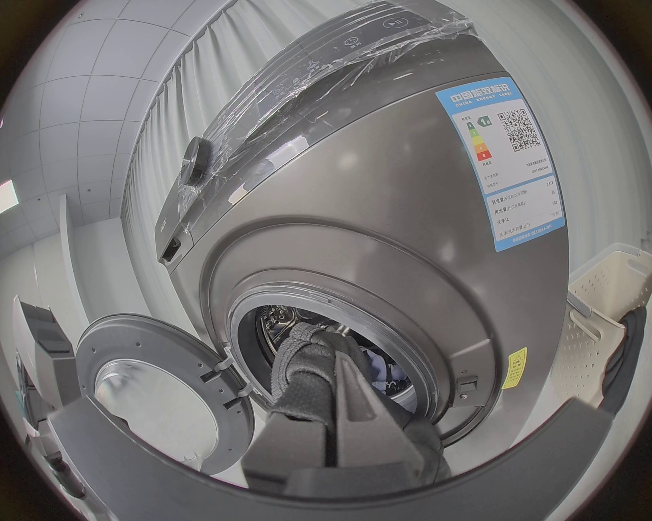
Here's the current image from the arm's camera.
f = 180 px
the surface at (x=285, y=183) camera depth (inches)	5.2
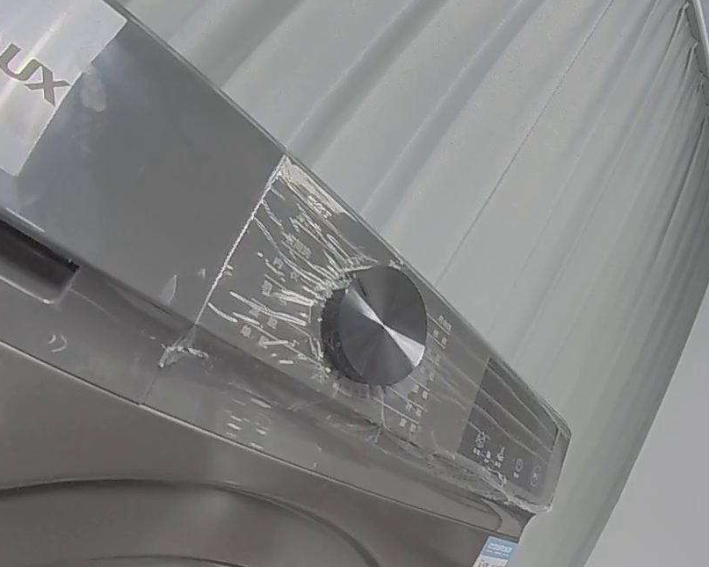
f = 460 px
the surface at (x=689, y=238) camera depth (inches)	78.3
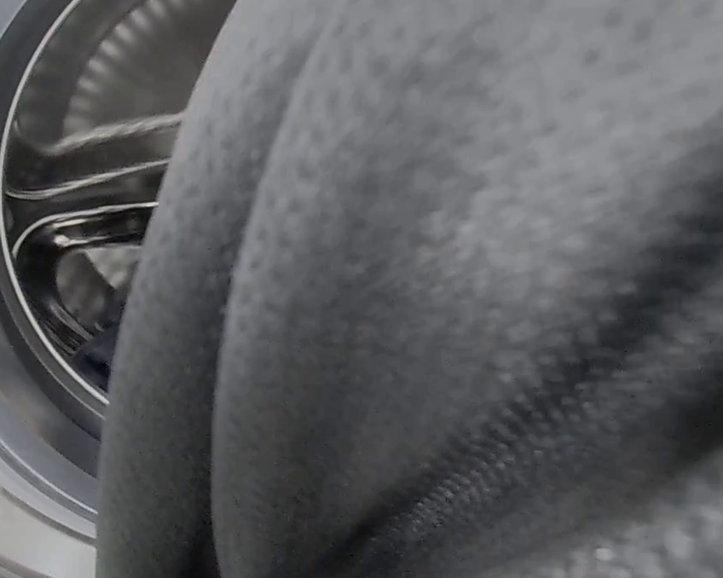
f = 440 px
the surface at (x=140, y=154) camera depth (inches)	15.7
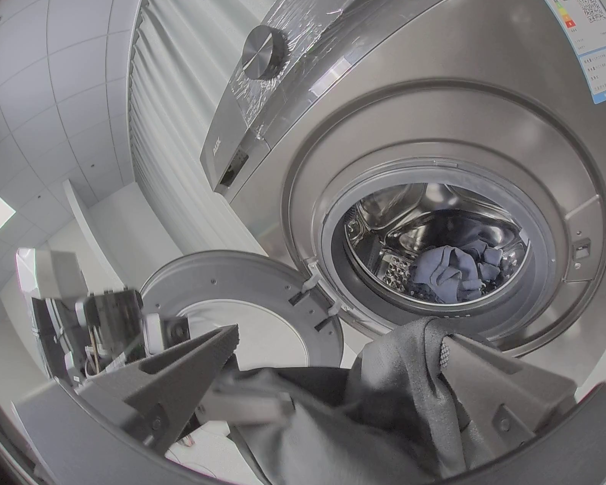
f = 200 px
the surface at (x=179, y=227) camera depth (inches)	101.2
